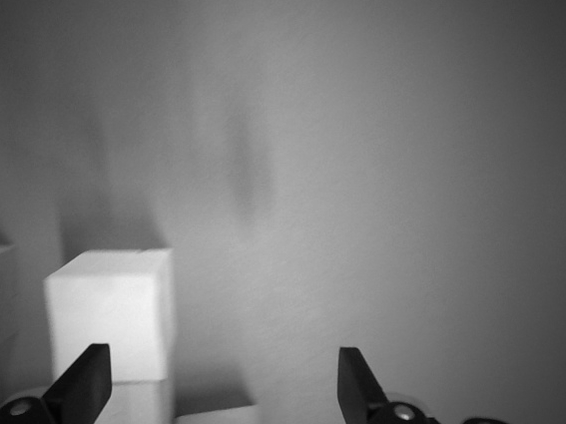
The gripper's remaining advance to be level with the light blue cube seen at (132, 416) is forty-six millimetres.
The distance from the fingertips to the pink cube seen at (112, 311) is seventy-eight millimetres.
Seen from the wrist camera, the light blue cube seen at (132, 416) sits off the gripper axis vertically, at fifty-two millimetres down.
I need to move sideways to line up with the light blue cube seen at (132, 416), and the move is fifty-six millimetres left.
